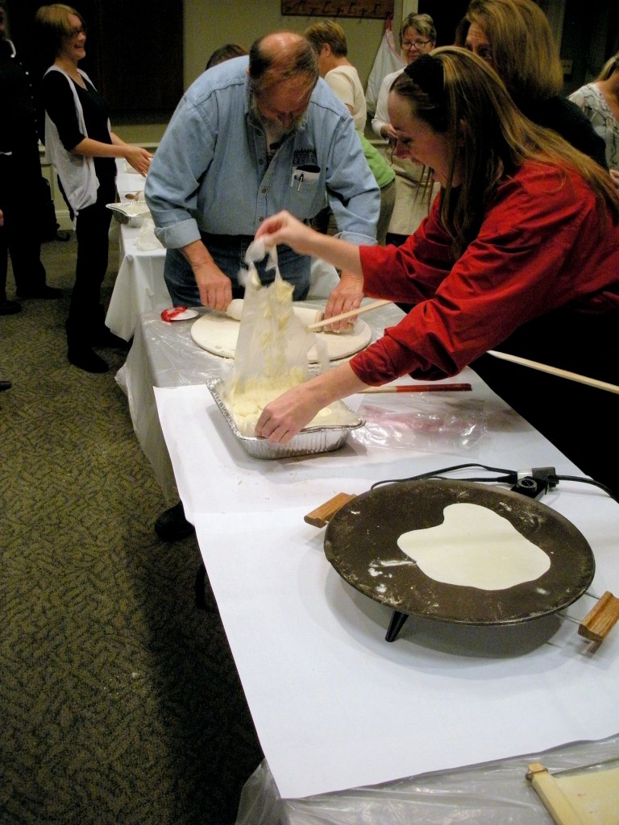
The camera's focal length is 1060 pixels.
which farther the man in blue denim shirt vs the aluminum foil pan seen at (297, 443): man in blue denim shirt
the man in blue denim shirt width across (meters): 0.60
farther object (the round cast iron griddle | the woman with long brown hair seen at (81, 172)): woman with long brown hair
